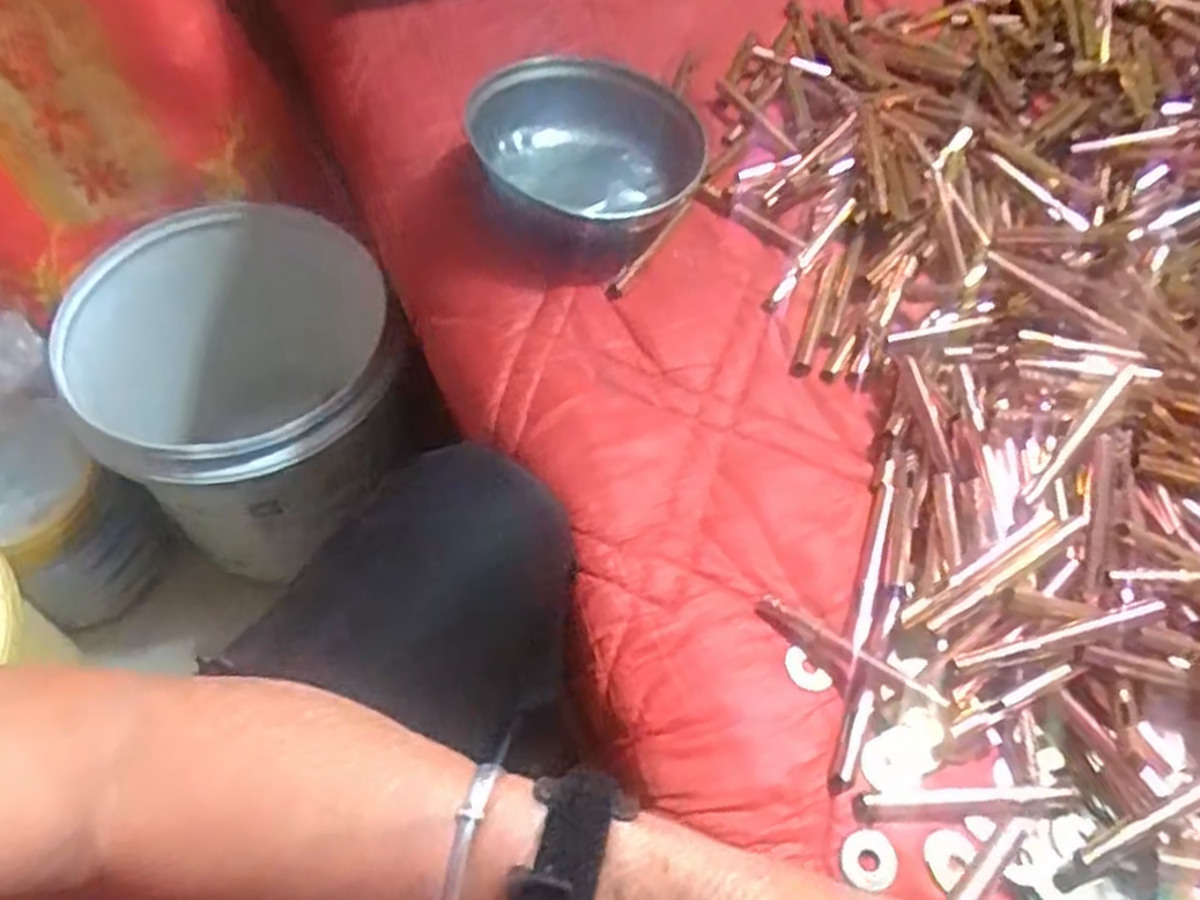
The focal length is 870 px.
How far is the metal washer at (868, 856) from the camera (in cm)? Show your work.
Edges: (869, 828), (869, 891)
True span: about 2.5 cm
Span in the image = 891 - 828 = 63 px
Distance = focal length * true span / span in the image = 870 * 2.5 / 63 = 34.5 cm
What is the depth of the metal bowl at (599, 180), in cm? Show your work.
Edges: (469, 95), (687, 206)
True span: about 14.8 cm
Span in the image = sqrt((687 - 469)^2 + (206 - 95)^2) = 245 px
Distance = focal length * true span / span in the image = 870 * 14.8 / 245 = 52.6 cm
